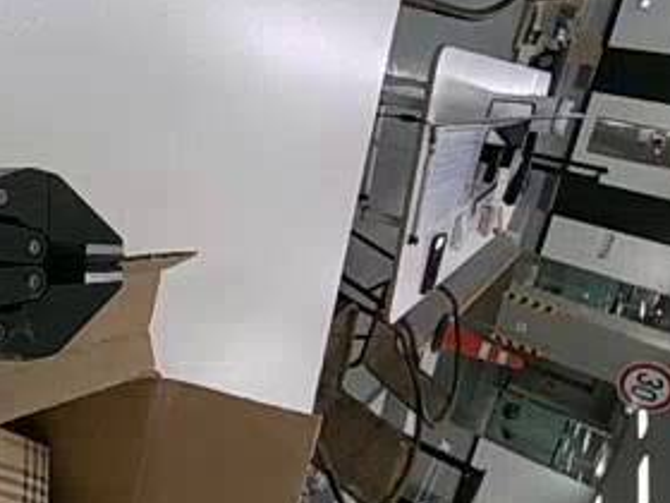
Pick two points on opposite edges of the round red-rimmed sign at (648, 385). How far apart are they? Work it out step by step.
Real size ≈ 42.0 cm
Edges: (648, 362), (648, 410)
Size in pixels = 410 − 362 = 48 px
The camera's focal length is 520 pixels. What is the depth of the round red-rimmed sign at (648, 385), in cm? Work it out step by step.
Distance = focal length × real size ÷ size in pixels = 520 × 42.0 ÷ 48 = 455.0 cm
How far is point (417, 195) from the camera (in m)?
1.06
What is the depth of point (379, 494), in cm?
166.5
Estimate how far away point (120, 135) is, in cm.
29.7
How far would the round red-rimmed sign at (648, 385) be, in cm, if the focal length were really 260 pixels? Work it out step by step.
Distance = focal length × real size ÷ size in pixels = 260 × 42.0 ÷ 48 = 227.5 cm
